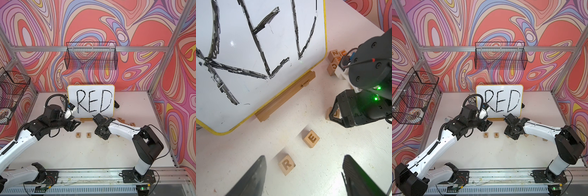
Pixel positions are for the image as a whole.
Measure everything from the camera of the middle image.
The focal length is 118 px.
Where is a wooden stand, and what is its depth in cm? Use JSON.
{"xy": [285, 96], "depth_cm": 30.2}
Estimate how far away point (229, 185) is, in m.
0.259
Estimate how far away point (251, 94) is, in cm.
25.0
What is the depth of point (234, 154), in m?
0.282
